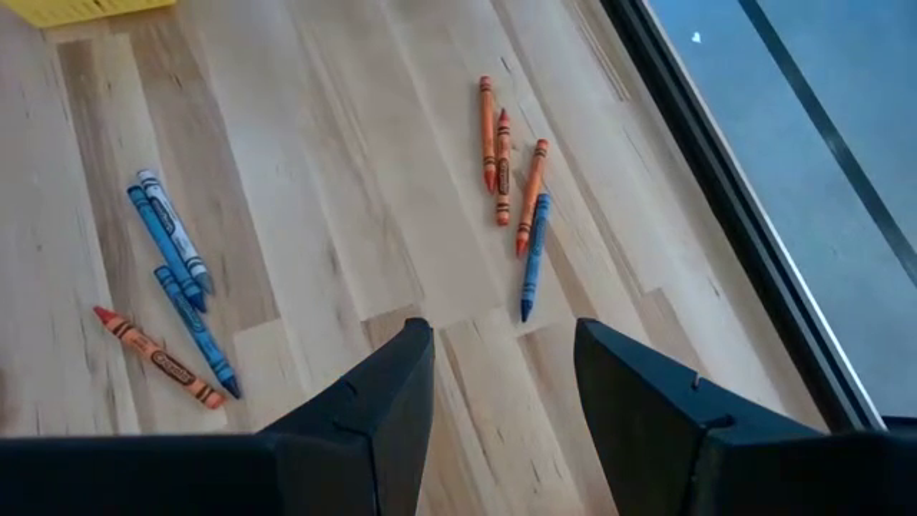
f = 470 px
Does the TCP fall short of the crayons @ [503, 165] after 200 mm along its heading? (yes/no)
Yes

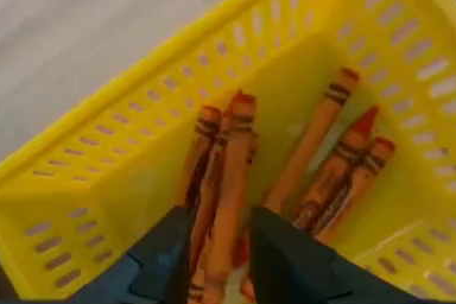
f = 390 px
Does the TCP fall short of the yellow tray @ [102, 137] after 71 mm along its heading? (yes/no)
No

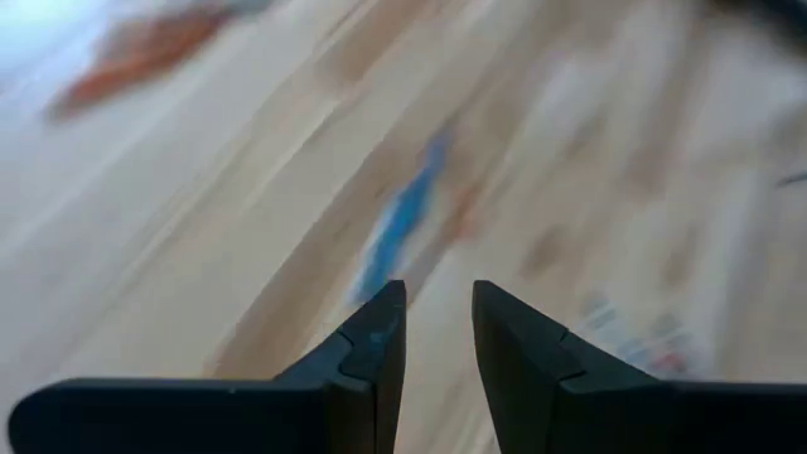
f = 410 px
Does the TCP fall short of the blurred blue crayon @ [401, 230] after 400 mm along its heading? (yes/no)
No

